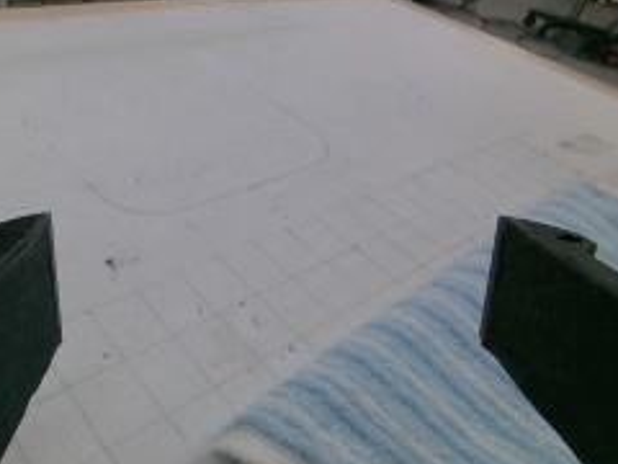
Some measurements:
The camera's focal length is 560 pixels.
Which of the point at (408,364) and the point at (124,174) is at the front, depth-wise?
the point at (408,364)
Work out whether the point at (117,326) or the point at (444,106) is the more distant one.
Looks like the point at (444,106).
what depth is the point at (135,426) at
In cm, please. No need to be exact.
The point at (135,426) sits about 16 cm away.
How far would I have to move to get from the point at (135,426) to the point at (408,364) in a straight line in cm? No need to be exact.
That's roughly 9 cm.
